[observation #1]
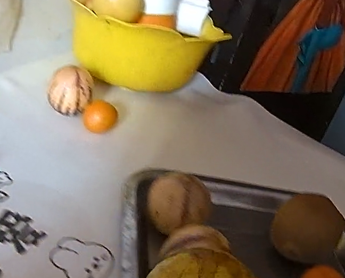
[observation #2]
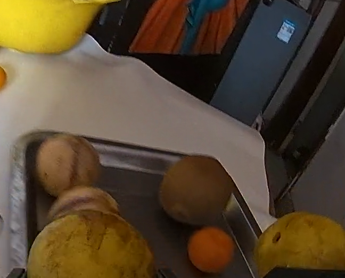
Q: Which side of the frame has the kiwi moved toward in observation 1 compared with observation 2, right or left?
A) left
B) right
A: B
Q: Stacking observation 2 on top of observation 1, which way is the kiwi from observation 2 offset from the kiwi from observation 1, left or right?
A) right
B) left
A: B
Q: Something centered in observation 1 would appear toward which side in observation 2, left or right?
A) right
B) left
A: B
